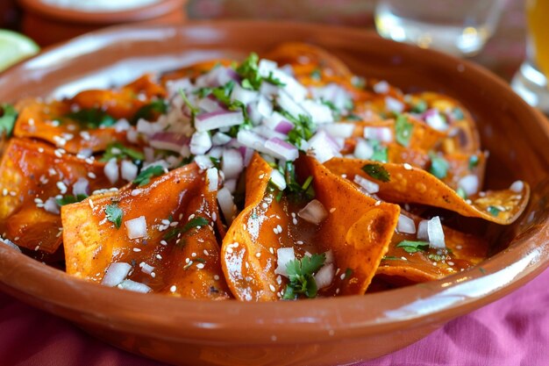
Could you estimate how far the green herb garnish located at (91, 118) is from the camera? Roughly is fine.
Its depth is about 0.41 metres.
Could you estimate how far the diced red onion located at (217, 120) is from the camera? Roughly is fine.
Its depth is about 0.37 metres.
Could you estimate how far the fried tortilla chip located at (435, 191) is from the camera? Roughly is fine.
Its depth is about 0.36 metres.
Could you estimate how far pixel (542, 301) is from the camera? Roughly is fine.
Its depth is about 0.38 metres.
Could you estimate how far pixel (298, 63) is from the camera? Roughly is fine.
Its depth is about 0.46 metres.
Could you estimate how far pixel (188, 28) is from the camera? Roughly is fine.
Its depth is about 0.48 metres.
